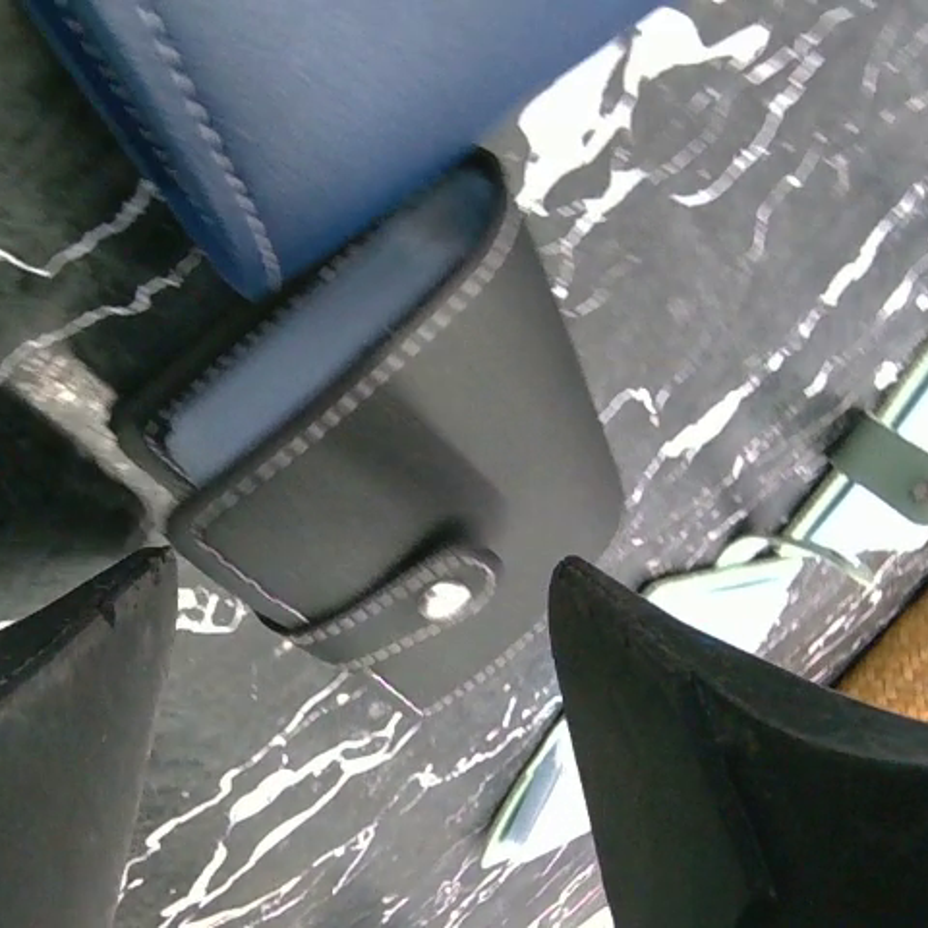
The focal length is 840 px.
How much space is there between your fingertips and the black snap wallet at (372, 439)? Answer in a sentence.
The separation between the fingertips and the black snap wallet at (372, 439) measures 35 millimeters.
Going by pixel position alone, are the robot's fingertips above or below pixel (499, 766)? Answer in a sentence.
The robot's fingertips appear above pixel (499, 766) in the image.
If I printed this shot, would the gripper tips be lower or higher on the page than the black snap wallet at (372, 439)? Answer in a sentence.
In the shot, the gripper tips appear lower than the black snap wallet at (372, 439).
